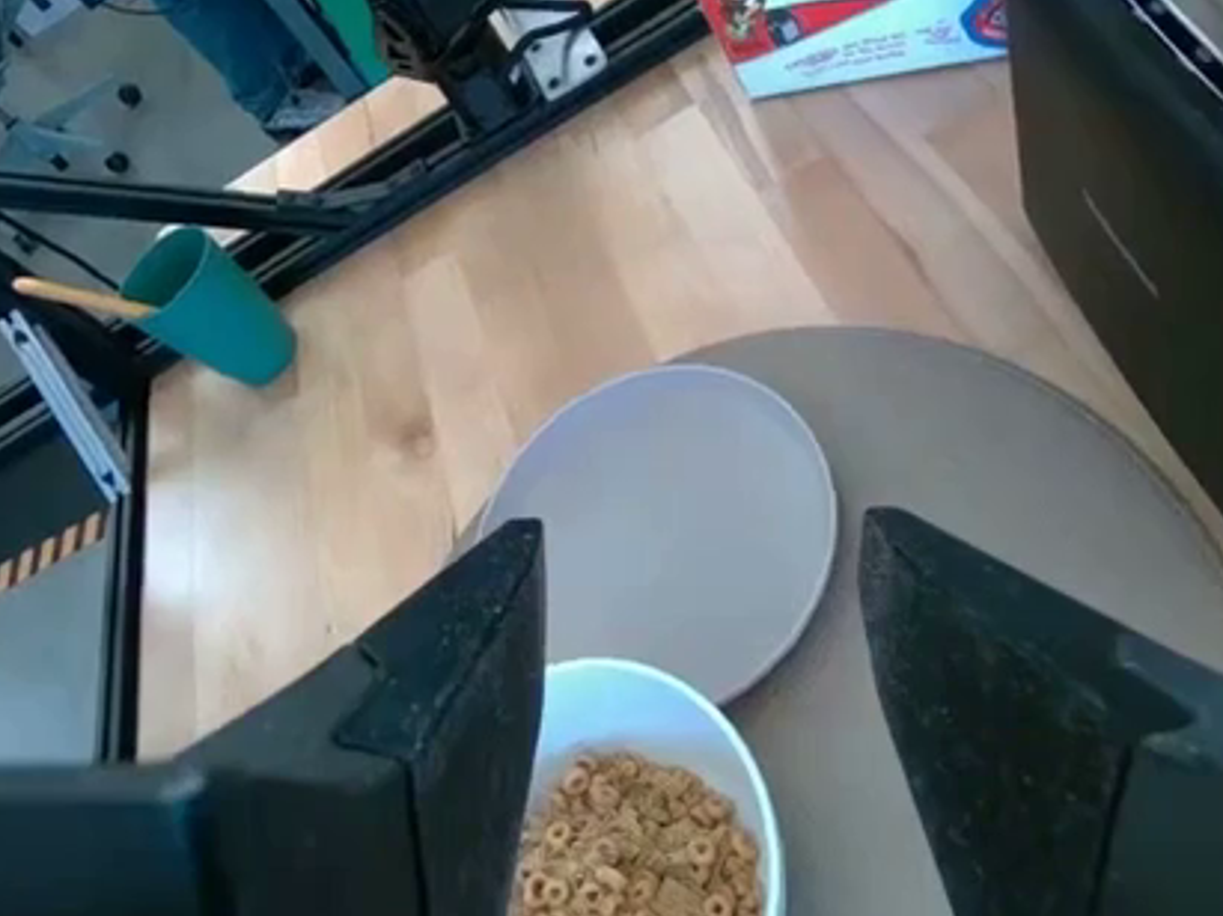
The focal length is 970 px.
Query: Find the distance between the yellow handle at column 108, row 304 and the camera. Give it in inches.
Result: 23.3 in.
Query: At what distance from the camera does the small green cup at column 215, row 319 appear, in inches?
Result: 24.8 in.
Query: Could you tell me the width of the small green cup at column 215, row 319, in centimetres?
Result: 6.6 cm.
